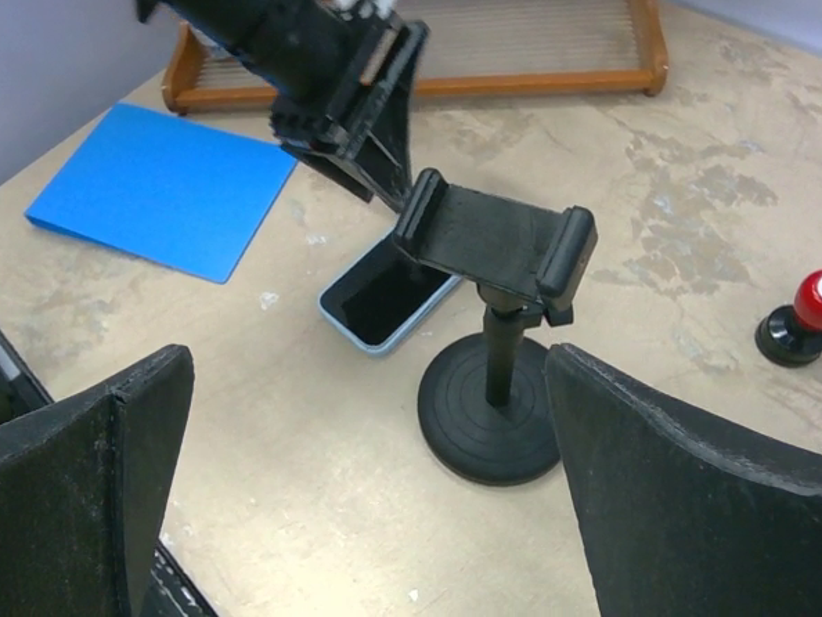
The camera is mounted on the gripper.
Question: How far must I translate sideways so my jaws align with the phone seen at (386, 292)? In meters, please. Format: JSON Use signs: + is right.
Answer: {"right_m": 0.011}

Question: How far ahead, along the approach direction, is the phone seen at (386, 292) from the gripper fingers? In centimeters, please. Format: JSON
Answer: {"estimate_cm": 22.1}

